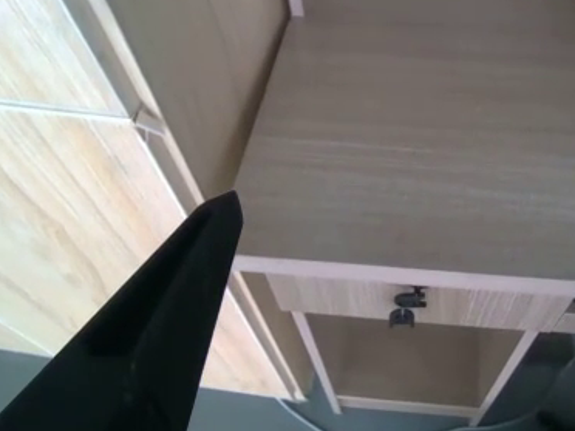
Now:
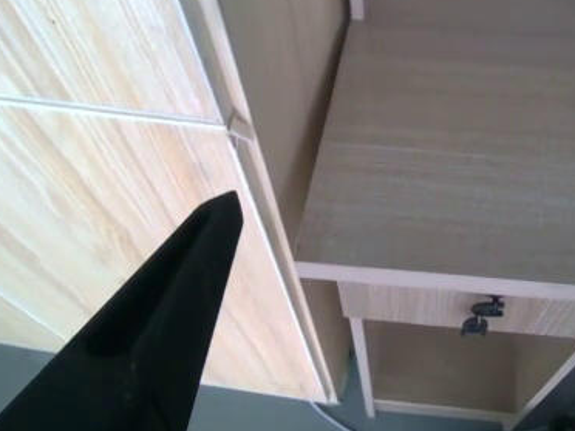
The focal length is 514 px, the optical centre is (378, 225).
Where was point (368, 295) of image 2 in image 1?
[299, 288]
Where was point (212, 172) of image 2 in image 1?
[129, 164]
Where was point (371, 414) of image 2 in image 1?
[337, 411]
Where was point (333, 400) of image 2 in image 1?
[299, 397]
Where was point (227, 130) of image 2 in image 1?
[134, 123]
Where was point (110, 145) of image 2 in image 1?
[26, 140]
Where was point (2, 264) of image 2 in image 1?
out of view
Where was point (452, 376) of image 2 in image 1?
[415, 371]
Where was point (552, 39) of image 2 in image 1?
[490, 34]
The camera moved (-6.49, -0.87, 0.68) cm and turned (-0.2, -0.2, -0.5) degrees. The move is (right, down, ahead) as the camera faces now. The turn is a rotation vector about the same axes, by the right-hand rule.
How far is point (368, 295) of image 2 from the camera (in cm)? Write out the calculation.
Match in image 1: (299, 288)
Lens distortion: small
Without the rotation = (299, 288) rotated by (0.2, 0.2, 0.5) degrees = (300, 285)
Parallax in x = 300 - 368 = -68 px
Pixels from centre = 300 - 378 = -78 px
Depth = (focal length * move right - pixels from centre * move ahead) / parallax = (514 * (-6.49) - (-78) * 0.68) / (-68) = (-3335.86 - (-53.04)) / (-68) = -3282.82 / (-68) = 48.3 cm
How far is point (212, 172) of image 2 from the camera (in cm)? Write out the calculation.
Match in image 1: (129, 164)
Lens distortion: small
Without the rotation = (129, 164) rotated by (0.2, 0.2, 0.5) degrees = (132, 160)
Parallax in x = 132 - 212 = -80 px
Pixels from centre = 132 - 378 = -246 px
Depth = (focal length * move right - pixels from centre * move ahead) / parallax = (514 * (-6.49) - (-246) * 0.68) / (-80) = (-3335.86 - (-167.28)) / (-80) = -3168.58 / (-80) = 39.6 cm
